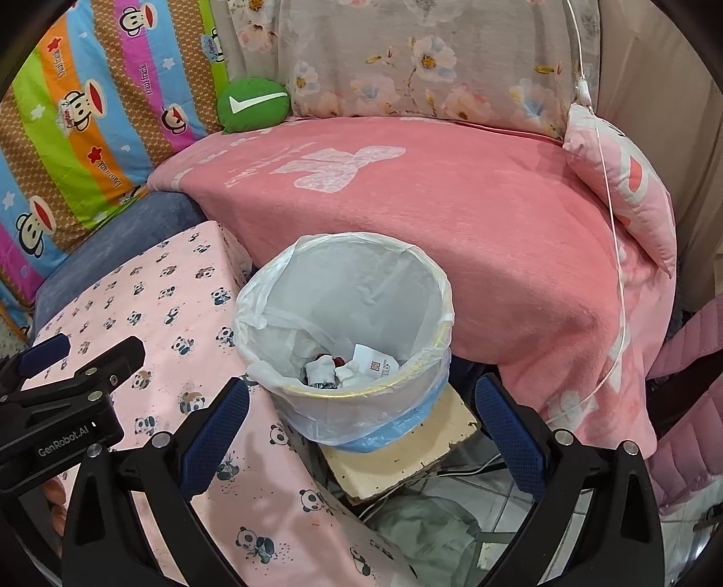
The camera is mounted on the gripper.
Question: Does the pale block near (407,452) appear deeper in the image than the bin near (348,325)?
Options: Yes | No
Answer: No

Question: Does the point at (412,370) appear deeper in the image than the pink blanket near (452,217)?
Options: Yes | No
Answer: No

Question: Does the point at (239,117) appear deeper in the image than the point at (220,205)?
Options: Yes | No
Answer: Yes

Question: Does the point at (142,242) appear deeper in the image than the point at (419,194)?
Options: Yes | No
Answer: Yes

Question: Along the viewing direction, how far away is the point at (250,149)?
Options: 733 mm | 2352 mm | 1313 mm
Answer: 733 mm

Question: What is the depth value of the point at (464,133)?
Options: 126 mm | 218 mm | 377 mm | 650 mm
Answer: 650 mm

Question: What is the distance between the pale block near (407,452) and the bin near (348,325), measured point to point?
Options: 530 mm | 242 mm | 111 mm
Answer: 242 mm

Question: If you measured straight from the pink blanket near (452,217) to the point at (419,194) with a ruler, what would you get?
Options: 79 mm | 170 mm
Answer: 79 mm

